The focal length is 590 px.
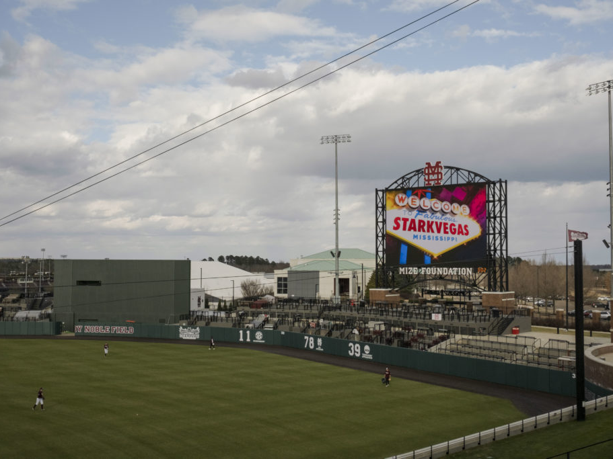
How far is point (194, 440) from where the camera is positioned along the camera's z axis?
2604 cm

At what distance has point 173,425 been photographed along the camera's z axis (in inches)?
1121

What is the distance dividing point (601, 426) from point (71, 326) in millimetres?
65818

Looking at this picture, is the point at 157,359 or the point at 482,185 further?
the point at 482,185

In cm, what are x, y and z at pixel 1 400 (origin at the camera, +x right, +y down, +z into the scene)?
(-1736, 977, 3361)

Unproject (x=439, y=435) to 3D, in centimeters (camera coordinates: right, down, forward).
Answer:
(602, 939, 2706)

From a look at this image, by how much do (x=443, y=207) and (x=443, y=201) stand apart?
67 cm

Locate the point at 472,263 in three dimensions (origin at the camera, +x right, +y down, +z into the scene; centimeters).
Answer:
(1805, 366, 6472)

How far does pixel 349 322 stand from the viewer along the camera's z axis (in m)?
63.5

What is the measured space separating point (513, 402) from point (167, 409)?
19.7m

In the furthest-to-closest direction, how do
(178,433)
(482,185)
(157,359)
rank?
(482,185), (157,359), (178,433)

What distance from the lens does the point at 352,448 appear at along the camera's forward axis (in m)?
25.0

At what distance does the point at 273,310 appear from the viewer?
78453mm

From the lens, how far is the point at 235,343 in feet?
204

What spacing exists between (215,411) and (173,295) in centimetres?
4565

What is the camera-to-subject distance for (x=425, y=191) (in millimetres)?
67290

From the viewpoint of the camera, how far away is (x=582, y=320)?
25.2m

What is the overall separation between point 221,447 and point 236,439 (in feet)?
4.33

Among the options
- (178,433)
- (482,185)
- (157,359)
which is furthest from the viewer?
(482,185)

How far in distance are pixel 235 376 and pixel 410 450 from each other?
20.3m

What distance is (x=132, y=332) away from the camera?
224ft

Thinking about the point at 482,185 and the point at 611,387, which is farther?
the point at 482,185

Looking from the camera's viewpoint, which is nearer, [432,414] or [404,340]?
[432,414]
